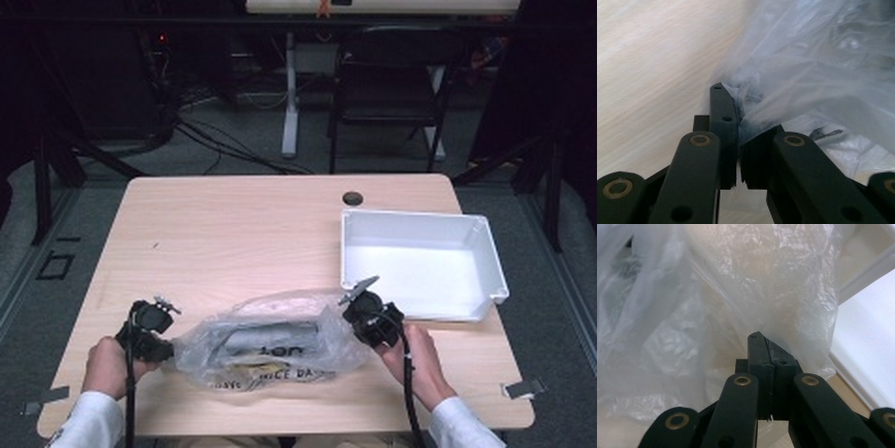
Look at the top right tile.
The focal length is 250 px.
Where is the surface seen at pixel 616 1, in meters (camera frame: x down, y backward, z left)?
(-0.051, -0.106, 0.060)

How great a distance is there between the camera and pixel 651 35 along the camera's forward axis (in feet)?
0.360

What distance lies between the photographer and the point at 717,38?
0.114 m

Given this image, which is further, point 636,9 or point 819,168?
point 636,9

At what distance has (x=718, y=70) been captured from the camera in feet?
0.354

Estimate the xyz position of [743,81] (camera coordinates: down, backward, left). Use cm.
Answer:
(-1.2, -10.2, 0.1)

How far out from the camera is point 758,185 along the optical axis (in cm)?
8.7

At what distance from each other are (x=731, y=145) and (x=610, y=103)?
0.066 metres

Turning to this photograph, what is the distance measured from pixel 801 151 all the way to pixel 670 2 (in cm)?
8.8

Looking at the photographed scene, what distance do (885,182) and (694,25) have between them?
9.4cm

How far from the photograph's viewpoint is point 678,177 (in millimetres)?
60

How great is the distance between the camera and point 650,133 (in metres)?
0.113

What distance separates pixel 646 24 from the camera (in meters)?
0.109

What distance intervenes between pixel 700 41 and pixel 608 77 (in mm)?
46

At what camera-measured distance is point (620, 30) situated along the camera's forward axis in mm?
107

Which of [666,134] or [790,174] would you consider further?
[666,134]

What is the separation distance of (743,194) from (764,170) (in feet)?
0.137

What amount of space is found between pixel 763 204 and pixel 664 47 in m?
0.088

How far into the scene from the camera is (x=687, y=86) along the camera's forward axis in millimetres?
114

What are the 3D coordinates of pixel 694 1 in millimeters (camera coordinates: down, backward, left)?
(-51, -112, 24)
